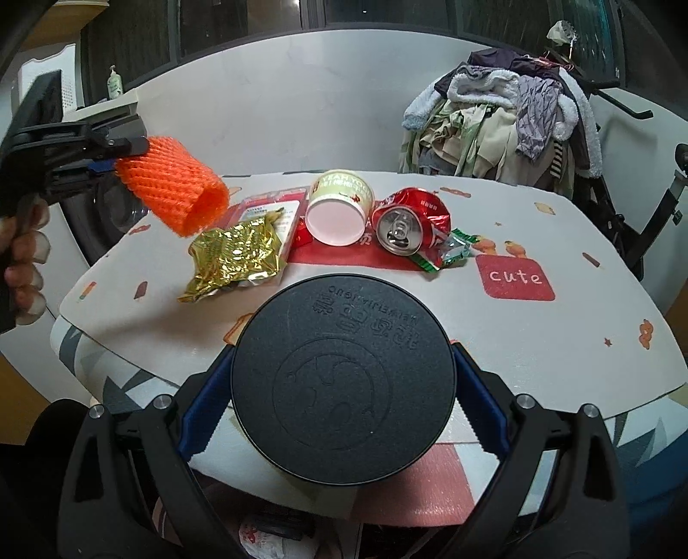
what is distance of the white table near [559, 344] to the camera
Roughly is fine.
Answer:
0.18 meters.
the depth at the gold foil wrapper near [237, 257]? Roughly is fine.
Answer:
0.24 meters.
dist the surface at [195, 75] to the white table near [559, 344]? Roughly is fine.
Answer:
1.47 meters.
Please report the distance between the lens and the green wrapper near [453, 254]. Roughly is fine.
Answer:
0.28 meters.
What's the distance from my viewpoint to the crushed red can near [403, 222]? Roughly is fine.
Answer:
0.26 meters.
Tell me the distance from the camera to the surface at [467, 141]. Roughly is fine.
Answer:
0.66 meters.
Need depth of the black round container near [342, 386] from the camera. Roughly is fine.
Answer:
0.09 meters.
